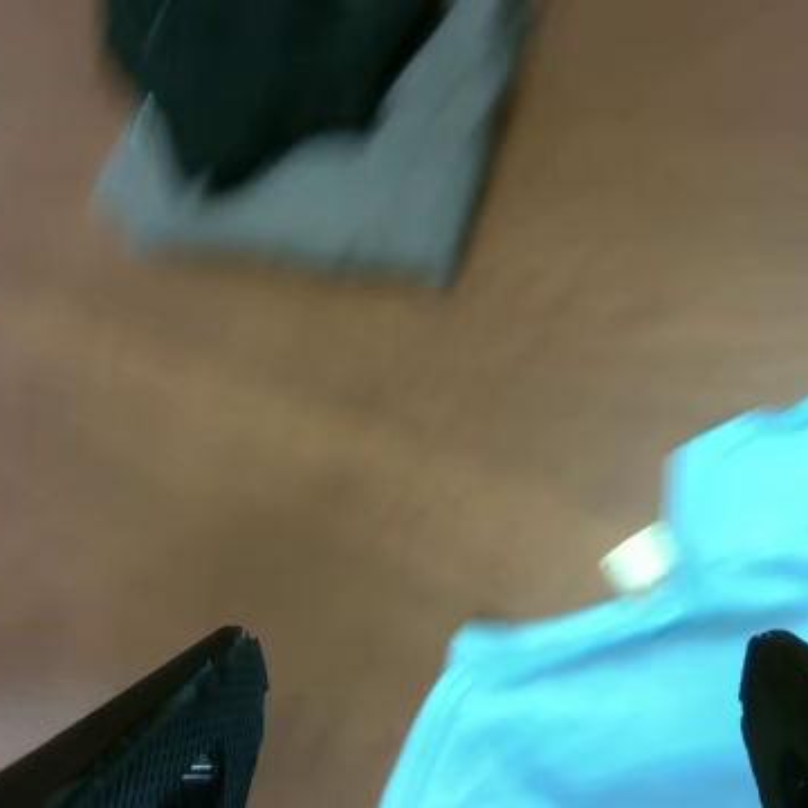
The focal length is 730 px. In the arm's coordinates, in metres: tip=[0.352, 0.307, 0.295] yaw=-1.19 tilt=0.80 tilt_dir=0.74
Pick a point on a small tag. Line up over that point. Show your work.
Small tag: pixel (638, 562)
Spot straight below the gripper: (705, 642)
Offset right in the image ≈ -0.032 m
Offset up in the image ≈ 0.041 m
Image right, in the arm's axes = (cos(yaw), sin(yaw)) = (cos(-1.19), sin(-1.19)) = (0.372, -0.928)
Image up, in the arm's axes = (-sin(yaw), cos(yaw)) = (0.928, 0.372)
Move = offset right × image right + offset up × image up = -0.032 × (0.372, -0.928) + 0.041 × (0.928, 0.372) = (0.026, 0.045) m
New position = tip + move = (0.352, 0.307) + (0.026, 0.045) = (0.378, 0.352) m
Length of the move = √(0.026² + 0.045²) = 0.052 m
Already lined up (within 0.02 m)? 0.052 ≥ 0.02, so no
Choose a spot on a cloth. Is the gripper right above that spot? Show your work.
Cloth: pixel (360, 209)
Spot straight below the gripper: (705, 642)
Offset right in the image ≈ -0.187 m
Offset up in the image ≈ 0.256 m
Image right, in the arm's axes = (cos(yaw), sin(yaw)) = (cos(-1.19), sin(-1.19)) = (0.372, -0.928)
Image up, in the arm's axes = (-sin(yaw), cos(yaw)) = (0.928, 0.372)
Move = offset right × image right + offset up × image up = -0.187 × (0.372, -0.928) + 0.256 × (0.928, 0.372) = (0.168, 0.269) m
New position = tip + move = (0.352, 0.307) + (0.168, 0.269) = (0.520, 0.576) m
Length of the move = √(0.168² + 0.269²) = 0.317 m
Lined up (within 0.02 m)? 0.317 ≥ 0.02, so no
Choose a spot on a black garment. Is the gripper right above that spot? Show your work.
Black garment: pixel (265, 75)
Spot straight below the gripper: (705, 642)
Offset right in the image ≈ -0.226 m
Offset up in the image ≈ 0.325 m
Image right, in the arm's axes = (cos(yaw), sin(yaw)) = (cos(-1.19), sin(-1.19)) = (0.372, -0.928)
Image up, in the arm's axes = (-sin(yaw), cos(yaw)) = (0.928, 0.372)
Move = offset right × image right + offset up × image up = -0.226 × (0.372, -0.928) + 0.325 × (0.928, 0.372) = (0.218, 0.331) m
New position = tip + move = (0.352, 0.307) + (0.218, 0.331) = (0.570, 0.638) m
Length of the move = √(0.218² + 0.331²) = 0.396 m
Lined up (within 0.02 m)? 0.396 ≥ 0.02, so no
